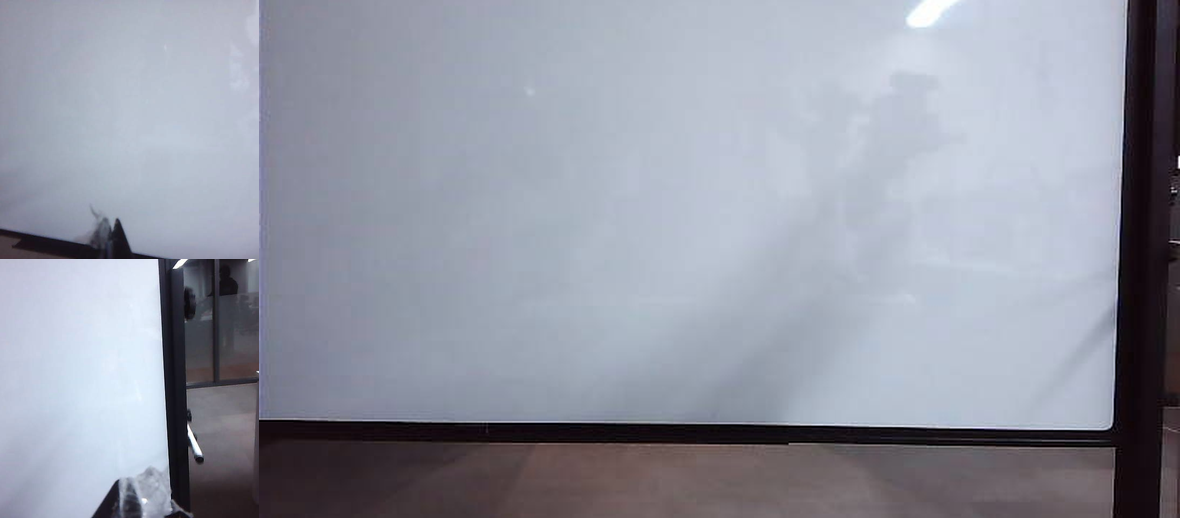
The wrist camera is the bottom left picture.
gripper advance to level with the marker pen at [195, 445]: 275 mm.
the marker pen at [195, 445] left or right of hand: Right.
